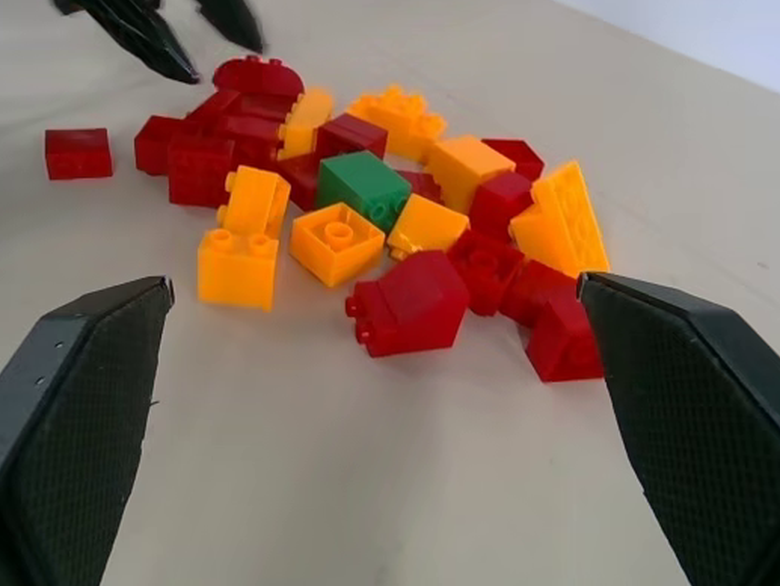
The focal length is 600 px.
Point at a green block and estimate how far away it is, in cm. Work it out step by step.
Pixel: (361, 181)
Edges: (320, 171), (405, 201)
Size in pixels = √((405 − 320)² + (201 − 171)²) = 90 px
True size ≈ 4.5 cm
Depth = focal length × true size / size in pixels = 600 × 4.5 / 90 = 30.0 cm
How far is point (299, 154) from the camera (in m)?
0.333
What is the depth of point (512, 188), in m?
0.307
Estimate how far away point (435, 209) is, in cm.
28.2
